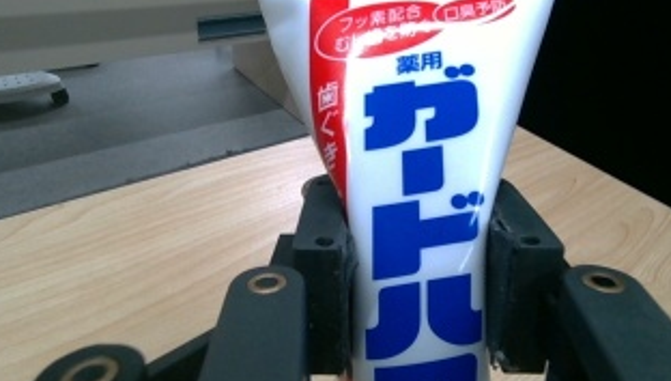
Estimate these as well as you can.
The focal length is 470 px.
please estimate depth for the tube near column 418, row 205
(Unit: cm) 8.5
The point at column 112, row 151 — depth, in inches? 55.3
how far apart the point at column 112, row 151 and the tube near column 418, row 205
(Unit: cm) 148.5
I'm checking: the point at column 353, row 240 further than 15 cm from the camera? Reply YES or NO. NO
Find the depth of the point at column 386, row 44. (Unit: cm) 8.1
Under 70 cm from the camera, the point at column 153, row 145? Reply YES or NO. NO
